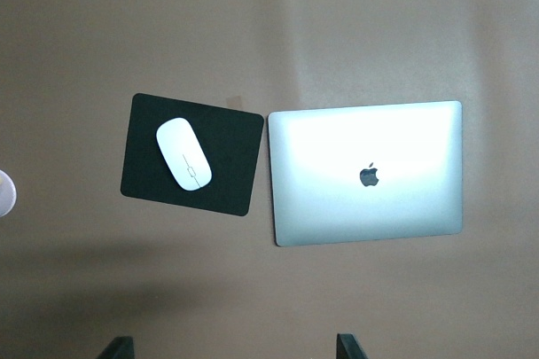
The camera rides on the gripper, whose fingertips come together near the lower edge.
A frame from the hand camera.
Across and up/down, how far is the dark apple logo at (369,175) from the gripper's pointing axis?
7.2 inches to the right, 3.4 inches up

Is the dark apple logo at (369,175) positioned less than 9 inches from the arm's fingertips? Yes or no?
no

